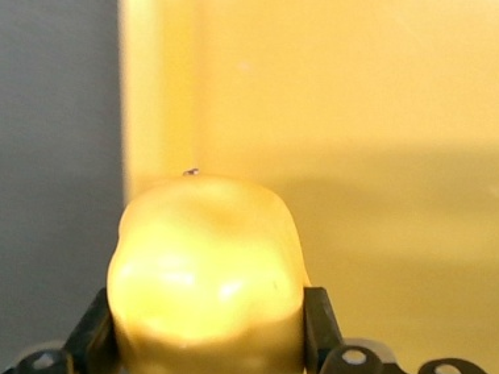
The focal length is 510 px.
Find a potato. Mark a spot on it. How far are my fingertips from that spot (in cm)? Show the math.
Where the fingertips would meet: pixel (214, 335), depth ≈ 16.4 cm
Potato: pixel (203, 282), depth ≈ 13.0 cm
Forward = object depth − fingertip depth = 13.0 − 16.4 = -3.4 cm
Right of the fingertips ≈ -0.1 cm
Down from the fingertips ≈ -2.7 cm
Straight-line distance = √(forward² + right² + down²) = √((-3.4)² + (-0.1)² + (-2.7)²) = 4.3 cm
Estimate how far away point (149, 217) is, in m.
0.139
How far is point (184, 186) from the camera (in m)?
0.146
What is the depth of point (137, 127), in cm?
20.2
